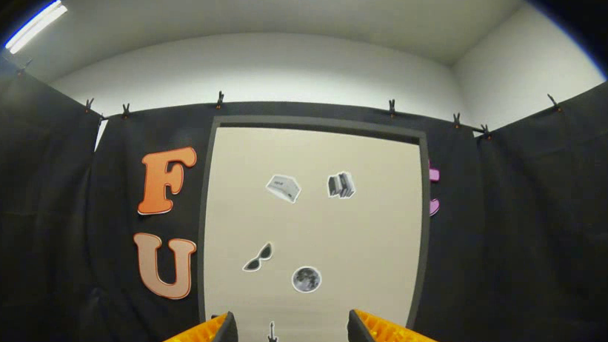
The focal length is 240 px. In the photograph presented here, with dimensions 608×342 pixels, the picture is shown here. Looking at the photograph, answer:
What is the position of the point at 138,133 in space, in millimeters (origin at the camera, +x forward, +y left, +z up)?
(968, 779, 249)

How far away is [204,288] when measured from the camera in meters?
0.299

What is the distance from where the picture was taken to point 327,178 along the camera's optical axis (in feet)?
1.177

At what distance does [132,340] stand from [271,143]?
1184 millimetres

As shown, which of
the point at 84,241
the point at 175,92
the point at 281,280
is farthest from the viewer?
the point at 175,92

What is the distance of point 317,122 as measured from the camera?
0.391 meters

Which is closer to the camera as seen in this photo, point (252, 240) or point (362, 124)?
point (252, 240)

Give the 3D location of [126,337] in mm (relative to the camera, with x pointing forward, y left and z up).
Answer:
(616, 830, -824)

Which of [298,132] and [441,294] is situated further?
[441,294]

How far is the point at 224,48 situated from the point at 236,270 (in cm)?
188.8

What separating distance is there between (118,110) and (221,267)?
4.652ft

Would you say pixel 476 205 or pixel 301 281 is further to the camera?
pixel 476 205

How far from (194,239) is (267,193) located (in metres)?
0.620

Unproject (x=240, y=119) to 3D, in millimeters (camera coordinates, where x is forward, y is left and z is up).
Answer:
(392, 104, 102)

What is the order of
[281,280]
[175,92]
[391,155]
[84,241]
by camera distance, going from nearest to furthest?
[281,280], [391,155], [84,241], [175,92]

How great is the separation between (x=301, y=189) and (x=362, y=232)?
0.115 metres

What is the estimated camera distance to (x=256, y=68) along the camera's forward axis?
154.6 centimetres

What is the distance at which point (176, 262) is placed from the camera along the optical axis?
75.2 centimetres

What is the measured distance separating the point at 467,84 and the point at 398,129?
1985mm

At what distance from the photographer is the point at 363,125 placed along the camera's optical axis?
39.3 centimetres

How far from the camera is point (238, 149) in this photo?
1.207 feet

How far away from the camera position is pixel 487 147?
98.0cm

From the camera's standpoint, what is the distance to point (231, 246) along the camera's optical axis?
1.047 feet
